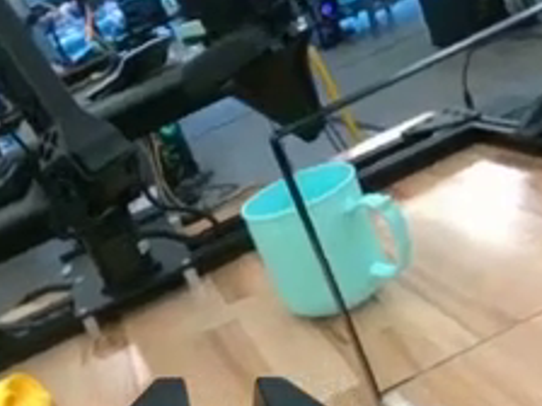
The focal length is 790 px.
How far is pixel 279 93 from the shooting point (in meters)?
0.568

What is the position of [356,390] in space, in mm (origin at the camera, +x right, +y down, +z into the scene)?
(51, 115, 483)

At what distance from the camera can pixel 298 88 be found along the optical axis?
0.568m

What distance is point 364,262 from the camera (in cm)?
57.4

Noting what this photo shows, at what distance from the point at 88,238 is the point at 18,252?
0.450m

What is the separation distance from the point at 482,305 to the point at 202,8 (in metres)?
0.278

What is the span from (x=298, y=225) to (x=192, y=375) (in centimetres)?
13.9

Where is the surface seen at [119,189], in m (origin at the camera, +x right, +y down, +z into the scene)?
(-0.146, -0.012, 0.738)

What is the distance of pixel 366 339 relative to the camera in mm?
542

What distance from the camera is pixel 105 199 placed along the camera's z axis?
2.405ft

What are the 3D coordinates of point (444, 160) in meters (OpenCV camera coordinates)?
(0.169, -0.040, 0.829)

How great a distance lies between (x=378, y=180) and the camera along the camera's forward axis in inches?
32.54

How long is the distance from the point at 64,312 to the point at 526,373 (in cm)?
50.2

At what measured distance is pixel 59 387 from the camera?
64.1 cm

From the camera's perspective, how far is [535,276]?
542mm

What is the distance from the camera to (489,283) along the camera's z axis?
55.5cm

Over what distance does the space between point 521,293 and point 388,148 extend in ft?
1.217
